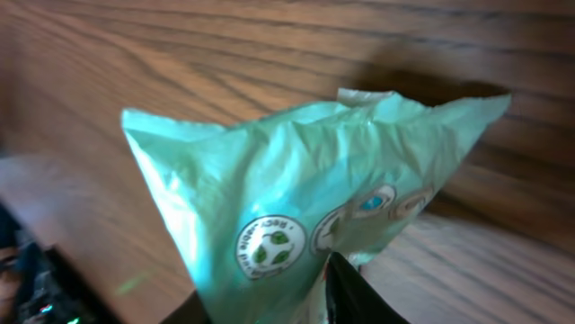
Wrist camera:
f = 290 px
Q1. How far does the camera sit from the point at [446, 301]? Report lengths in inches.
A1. Roughly 4 inches.

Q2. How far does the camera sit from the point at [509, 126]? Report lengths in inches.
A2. Roughly 3 inches.

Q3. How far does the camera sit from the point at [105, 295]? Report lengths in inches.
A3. Roughly 15 inches.

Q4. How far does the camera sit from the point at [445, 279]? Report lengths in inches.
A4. Roughly 4 inches.

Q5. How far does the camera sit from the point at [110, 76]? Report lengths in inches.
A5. Roughly 7 inches.

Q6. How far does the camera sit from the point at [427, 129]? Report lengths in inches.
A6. Roughly 3 inches.

